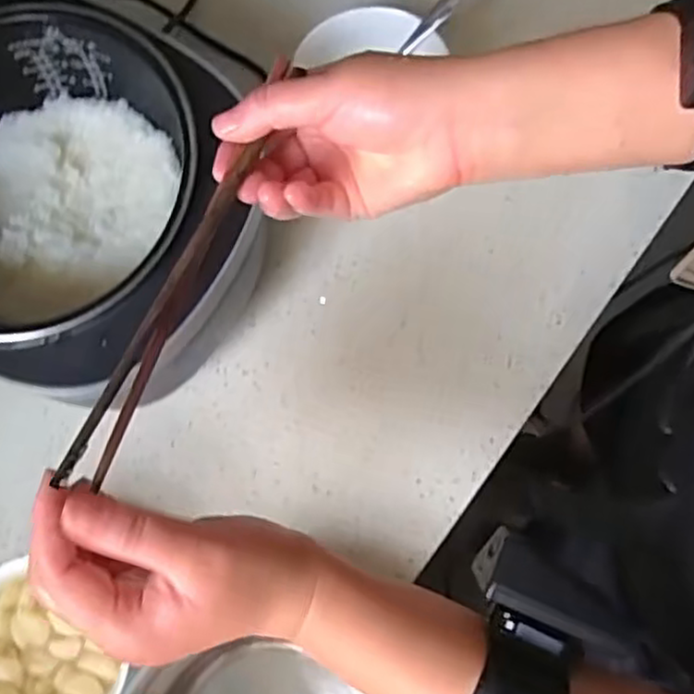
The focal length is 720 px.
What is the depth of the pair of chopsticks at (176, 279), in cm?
34.1
